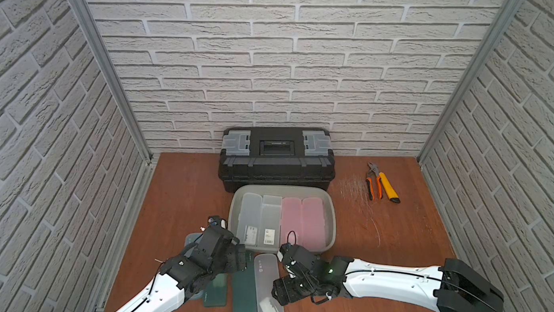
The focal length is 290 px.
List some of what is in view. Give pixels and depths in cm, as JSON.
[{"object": "black plastic toolbox", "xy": [254, 156], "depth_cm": 98.7}, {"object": "orange handled pliers", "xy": [374, 170], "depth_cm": 118.2}, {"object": "yellow utility knife", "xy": [393, 197], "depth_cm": 109.0}]
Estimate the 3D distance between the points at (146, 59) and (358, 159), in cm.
88.3
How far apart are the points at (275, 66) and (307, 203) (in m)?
0.486
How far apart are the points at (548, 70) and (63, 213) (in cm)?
127.3
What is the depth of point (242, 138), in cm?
104.6
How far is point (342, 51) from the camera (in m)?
0.921
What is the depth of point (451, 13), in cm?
83.3
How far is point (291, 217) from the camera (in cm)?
102.6
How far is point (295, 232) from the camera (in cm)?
97.9
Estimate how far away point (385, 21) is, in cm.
85.1
